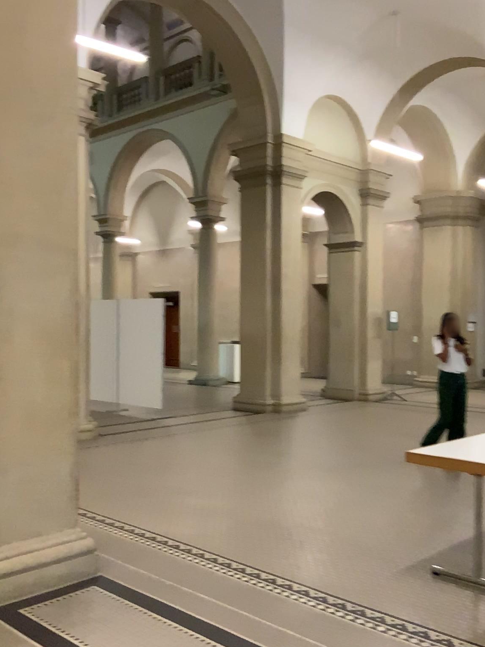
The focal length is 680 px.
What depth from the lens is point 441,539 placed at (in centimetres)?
456

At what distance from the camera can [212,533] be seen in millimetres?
4666

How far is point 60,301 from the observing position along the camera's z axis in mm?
3987

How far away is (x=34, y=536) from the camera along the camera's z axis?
155 inches

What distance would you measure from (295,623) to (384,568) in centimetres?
92

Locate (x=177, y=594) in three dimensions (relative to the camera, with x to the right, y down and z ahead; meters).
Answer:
(-0.36, 1.50, 3.76)

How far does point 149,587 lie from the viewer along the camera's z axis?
12.6ft

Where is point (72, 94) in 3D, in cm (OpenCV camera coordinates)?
(-101, -136, 408)

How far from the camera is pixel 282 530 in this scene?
4.77 meters

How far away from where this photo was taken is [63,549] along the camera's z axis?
3943 mm

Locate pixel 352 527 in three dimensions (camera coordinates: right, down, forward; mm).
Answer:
(791, 1462, 4829)

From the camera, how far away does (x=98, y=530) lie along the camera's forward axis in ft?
15.3

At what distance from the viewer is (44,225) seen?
155 inches
